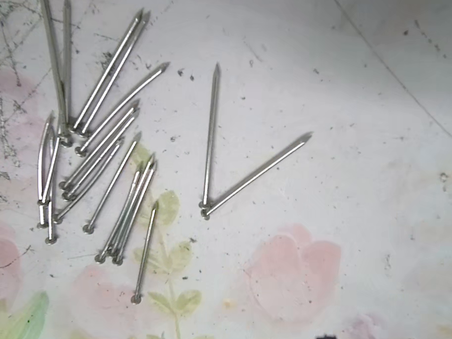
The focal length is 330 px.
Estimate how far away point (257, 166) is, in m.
0.183
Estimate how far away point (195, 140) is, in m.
0.184
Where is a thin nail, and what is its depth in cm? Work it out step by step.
Pixel: (277, 159)
Opposite edges: (202, 215), (310, 132)
Size in pixels = sqrt((310 - 202)**2 + (215 - 132)**2) = 136 px
Actual size ~ 7.6 cm
Distance = focal length * actual size / size in pixels = 330 * 7.6 / 136 = 18.4 cm
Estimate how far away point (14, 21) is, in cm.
17.7
